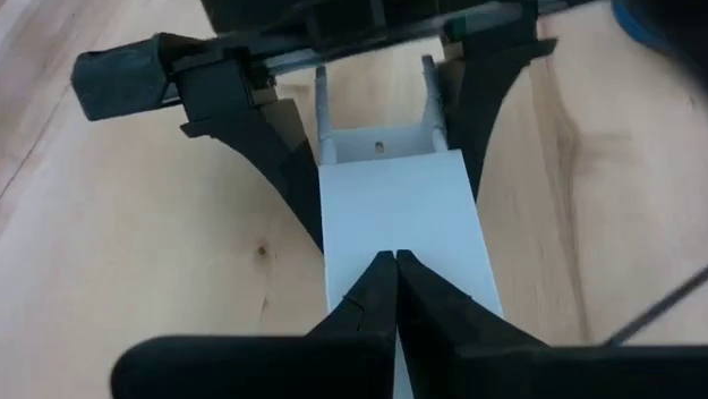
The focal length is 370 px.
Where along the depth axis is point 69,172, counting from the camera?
15cm.

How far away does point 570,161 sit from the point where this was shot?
14cm.

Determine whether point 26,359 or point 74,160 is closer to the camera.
Point 26,359.

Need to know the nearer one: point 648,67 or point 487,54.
Point 487,54.

